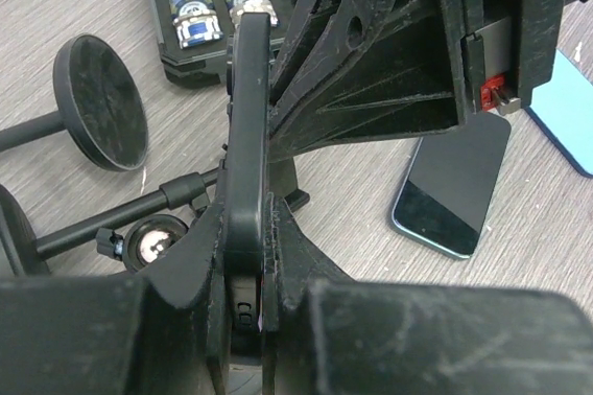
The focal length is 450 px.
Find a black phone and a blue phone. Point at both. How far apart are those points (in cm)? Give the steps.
Black phone: pixel (443, 201), depth ≈ 37.5 cm
Blue phone: pixel (584, 124), depth ≈ 40.9 cm
Gap in the image plane ≈ 15.9 cm
Depth gap = 40.9 - 37.5 = 3.4 cm
Total distance = sqrt(gap in the image plane^2 + depth gap^2) = sqrt(15.9^2 + 3.4^2) = 16.3 cm
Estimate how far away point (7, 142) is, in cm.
37.9
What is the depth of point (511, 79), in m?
0.143
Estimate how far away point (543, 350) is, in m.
0.031
